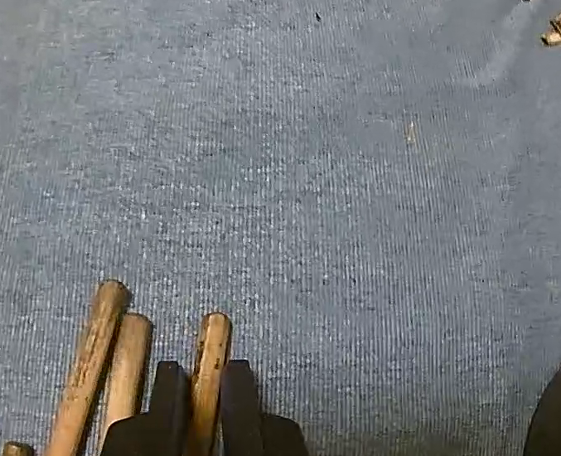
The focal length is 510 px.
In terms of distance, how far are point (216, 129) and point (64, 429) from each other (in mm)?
95

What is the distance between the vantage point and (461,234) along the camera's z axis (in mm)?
144

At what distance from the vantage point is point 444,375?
129 mm

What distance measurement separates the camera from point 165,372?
0.11m

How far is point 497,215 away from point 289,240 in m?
0.07

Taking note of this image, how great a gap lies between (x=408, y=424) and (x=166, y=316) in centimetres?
7.0

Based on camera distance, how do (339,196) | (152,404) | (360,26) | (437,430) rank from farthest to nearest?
(360,26), (339,196), (437,430), (152,404)

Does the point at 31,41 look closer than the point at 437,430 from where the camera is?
No

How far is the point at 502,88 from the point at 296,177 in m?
0.09

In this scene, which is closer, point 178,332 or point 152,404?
point 152,404

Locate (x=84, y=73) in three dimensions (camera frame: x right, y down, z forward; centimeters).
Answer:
(-6.3, -5.2, 15.4)

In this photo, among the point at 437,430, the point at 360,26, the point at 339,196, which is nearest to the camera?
the point at 437,430

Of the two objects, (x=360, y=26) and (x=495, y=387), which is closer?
(x=495, y=387)

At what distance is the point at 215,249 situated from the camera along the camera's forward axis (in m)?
0.14

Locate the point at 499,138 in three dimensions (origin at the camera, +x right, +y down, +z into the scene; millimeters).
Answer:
(74, -30, 158)

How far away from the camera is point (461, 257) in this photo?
0.465ft

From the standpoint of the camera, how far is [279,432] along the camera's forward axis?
0.309 feet

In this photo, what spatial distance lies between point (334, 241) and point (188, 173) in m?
0.04

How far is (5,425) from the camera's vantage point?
0.11 meters

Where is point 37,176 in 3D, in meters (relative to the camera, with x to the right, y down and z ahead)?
(-0.072, -0.016, 0.139)

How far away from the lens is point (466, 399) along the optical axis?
0.417ft

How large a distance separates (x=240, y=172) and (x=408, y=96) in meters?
0.06

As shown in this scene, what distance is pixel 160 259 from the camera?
0.438ft
